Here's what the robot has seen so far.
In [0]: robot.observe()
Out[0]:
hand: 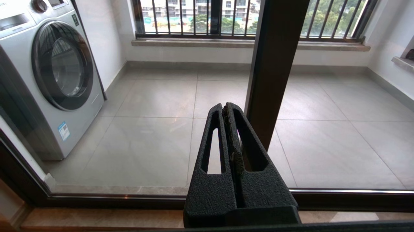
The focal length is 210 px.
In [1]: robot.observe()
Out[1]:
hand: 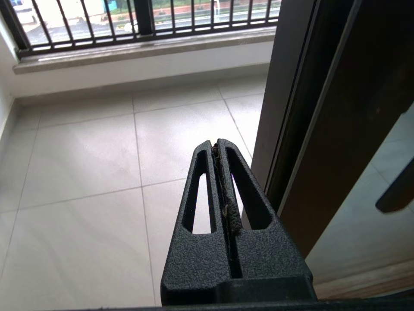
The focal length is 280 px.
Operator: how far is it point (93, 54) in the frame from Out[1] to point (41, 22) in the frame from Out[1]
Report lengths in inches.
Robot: 12.7 inches
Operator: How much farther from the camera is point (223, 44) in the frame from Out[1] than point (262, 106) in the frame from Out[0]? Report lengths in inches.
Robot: 49.2 inches
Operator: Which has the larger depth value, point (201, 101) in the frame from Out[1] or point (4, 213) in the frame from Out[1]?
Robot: point (201, 101) in the frame from Out[1]
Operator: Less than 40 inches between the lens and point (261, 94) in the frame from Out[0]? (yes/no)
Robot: yes
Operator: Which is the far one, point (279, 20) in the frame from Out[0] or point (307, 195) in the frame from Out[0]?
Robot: point (307, 195) in the frame from Out[0]
